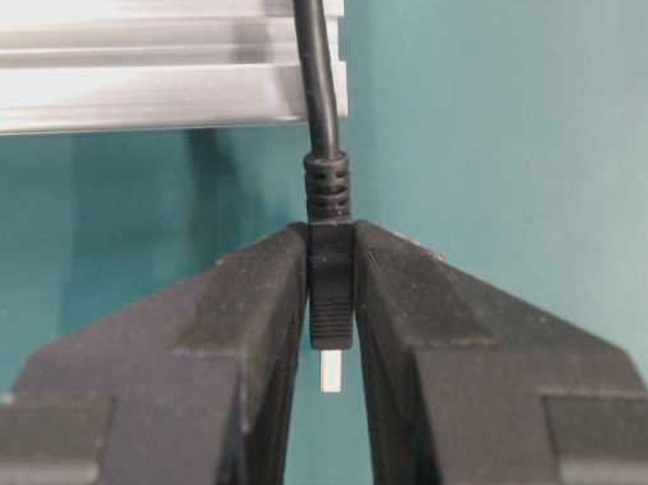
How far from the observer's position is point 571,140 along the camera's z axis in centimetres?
18.7

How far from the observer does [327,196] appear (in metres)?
0.156

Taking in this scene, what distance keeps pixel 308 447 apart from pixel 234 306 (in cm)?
9.5

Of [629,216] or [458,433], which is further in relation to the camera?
[629,216]

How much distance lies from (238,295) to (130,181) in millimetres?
79

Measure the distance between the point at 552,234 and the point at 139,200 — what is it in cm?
9.3

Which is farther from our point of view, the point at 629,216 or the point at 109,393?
the point at 629,216

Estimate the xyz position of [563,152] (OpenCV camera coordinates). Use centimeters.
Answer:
(5.5, -2.1, 18.7)

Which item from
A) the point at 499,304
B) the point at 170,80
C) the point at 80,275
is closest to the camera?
the point at 499,304

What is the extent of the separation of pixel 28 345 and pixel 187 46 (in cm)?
7.4

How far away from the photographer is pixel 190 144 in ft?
0.572

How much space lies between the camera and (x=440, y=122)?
7.16 inches

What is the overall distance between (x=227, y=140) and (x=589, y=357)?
112 mm

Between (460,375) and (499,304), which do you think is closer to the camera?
(460,375)

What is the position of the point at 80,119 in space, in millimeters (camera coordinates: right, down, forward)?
(-44, -22, 146)

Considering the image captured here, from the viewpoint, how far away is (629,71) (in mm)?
187

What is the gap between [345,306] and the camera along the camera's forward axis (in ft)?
0.523

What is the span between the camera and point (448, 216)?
18.5cm

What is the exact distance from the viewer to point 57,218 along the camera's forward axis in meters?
0.172

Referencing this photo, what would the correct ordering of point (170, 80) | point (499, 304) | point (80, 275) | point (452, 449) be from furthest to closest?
point (80, 275) → point (170, 80) → point (499, 304) → point (452, 449)

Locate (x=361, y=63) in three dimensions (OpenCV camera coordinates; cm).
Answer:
(0.8, -3.9, 17.8)

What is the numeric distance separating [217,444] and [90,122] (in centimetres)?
9.4

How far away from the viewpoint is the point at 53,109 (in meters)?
0.145
